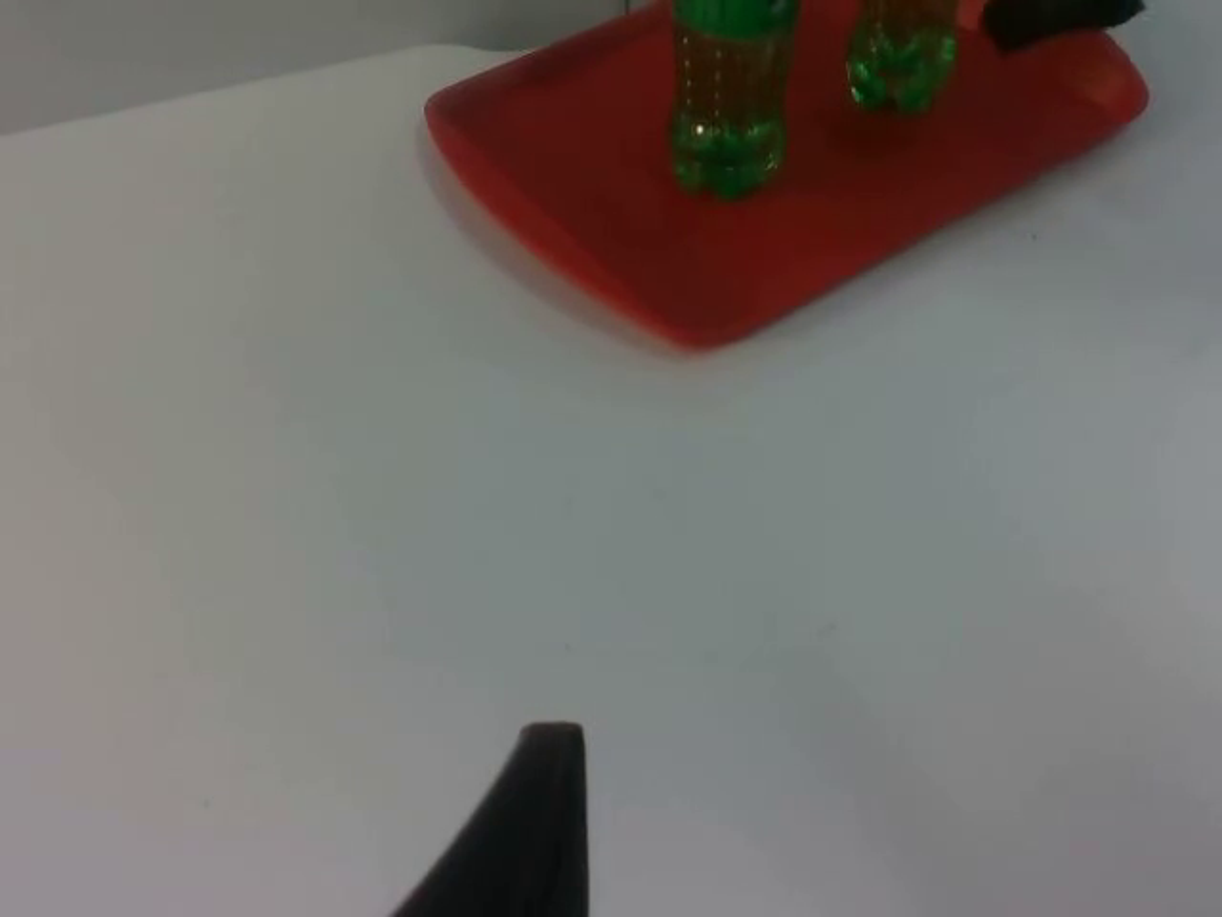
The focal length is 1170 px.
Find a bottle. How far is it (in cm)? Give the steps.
Position in the image: (732, 42)
Edges: (677, 98), (784, 99)
Apparent size = sqrt((784 - 677)**2 + (99 - 98)**2) = 107 px
True size ~ 5.5 cm
Distance = focal length * true size / apparent size = 1170 * 5.5 / 107 = 60.1 cm
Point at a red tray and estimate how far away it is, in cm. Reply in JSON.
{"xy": [554, 134], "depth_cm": 67.2}
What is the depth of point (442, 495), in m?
0.51
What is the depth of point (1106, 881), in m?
0.40
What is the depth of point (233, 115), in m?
0.69
